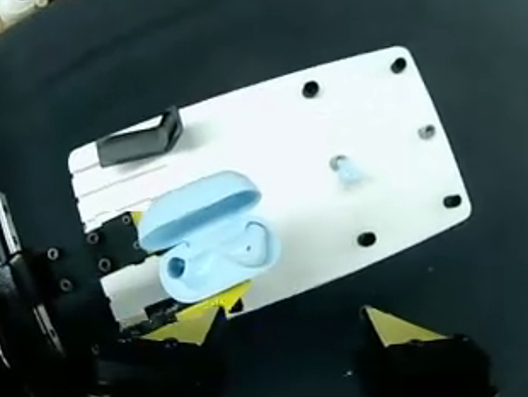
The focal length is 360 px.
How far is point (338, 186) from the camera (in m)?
0.268
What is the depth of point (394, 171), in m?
0.274
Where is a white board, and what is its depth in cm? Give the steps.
Position in the image: (372, 115)
Endpoints: (232, 92), (305, 290)
Span in pixels = √((305 − 232)² + (290 − 92)²) = 211 px
Real span ≈ 15.9 cm
Depth = focal length × real span / span in pixels = 360 × 15.9 / 211 = 27.1 cm
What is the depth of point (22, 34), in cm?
26.3
